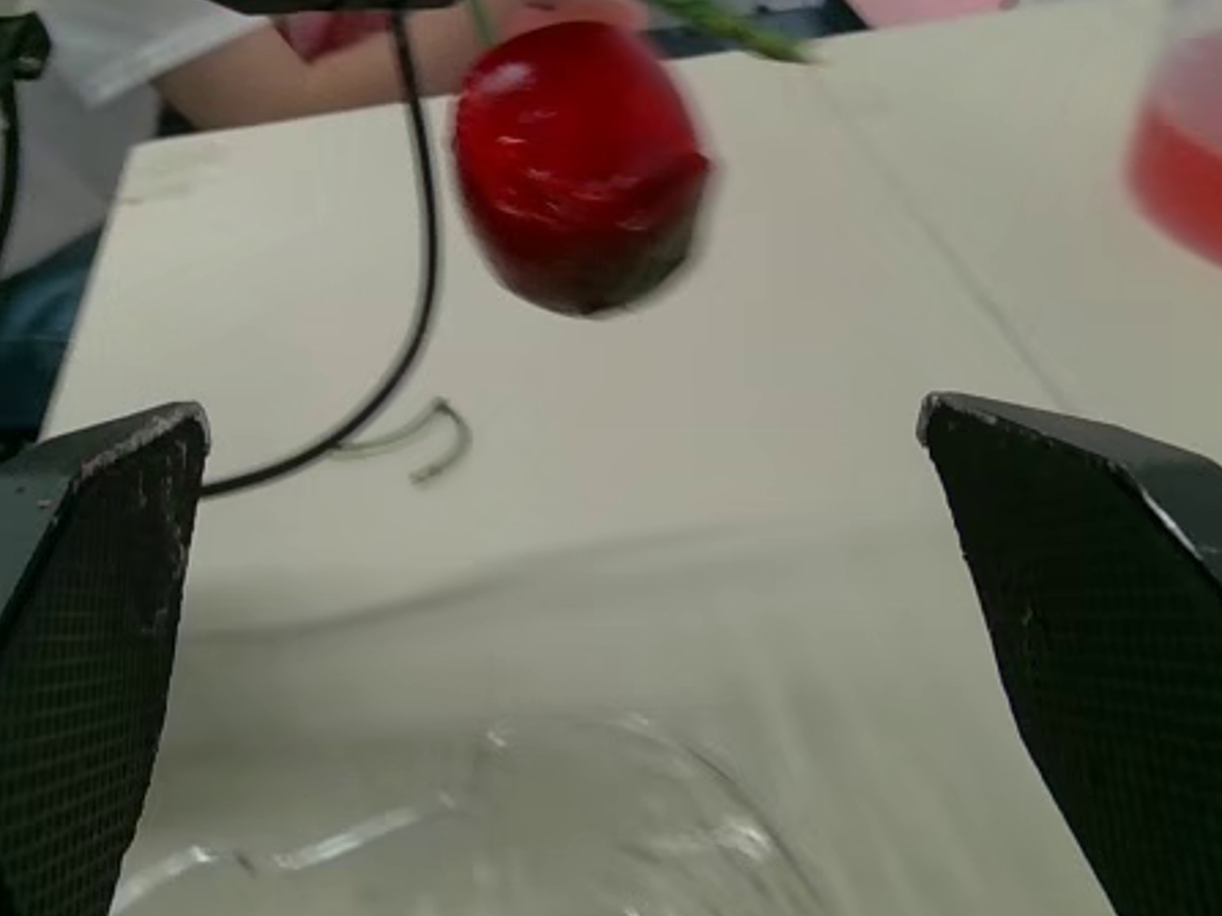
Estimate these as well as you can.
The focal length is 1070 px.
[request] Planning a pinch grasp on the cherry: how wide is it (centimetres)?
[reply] Approx. 2.2 cm.
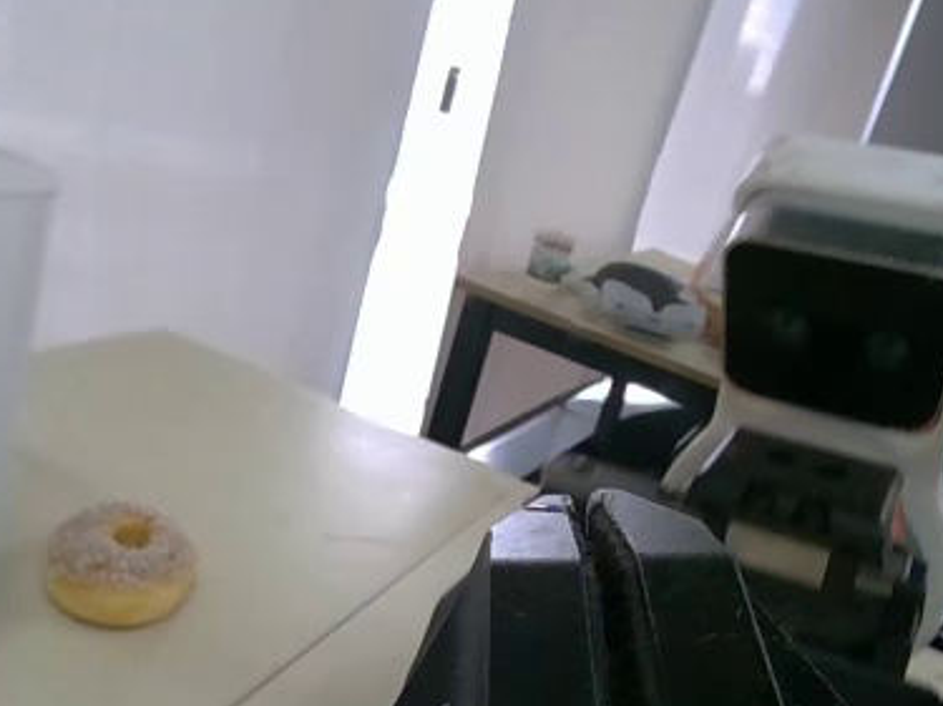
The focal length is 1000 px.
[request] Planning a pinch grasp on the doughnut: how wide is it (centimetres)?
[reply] Approx. 7.4 cm.
